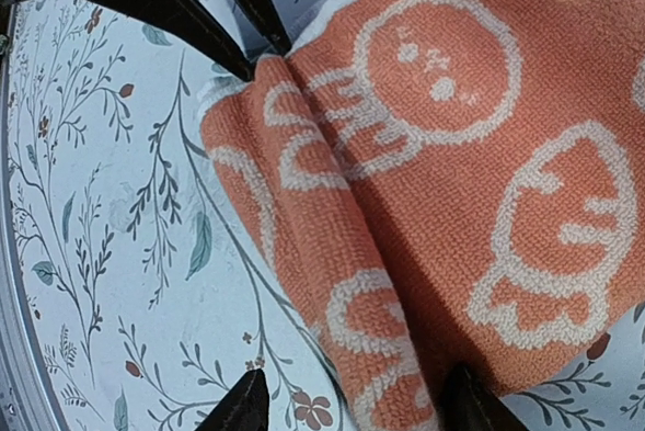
Measure how far the towel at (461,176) sits above or below the gripper's centerline in the wrist view. Answer: up 0.053 m
You're trying to reach the towel. Move left or right? Answer: right
How far ahead, along the approach direction, is the towel from the gripper fingers? Answer: about 0.021 m
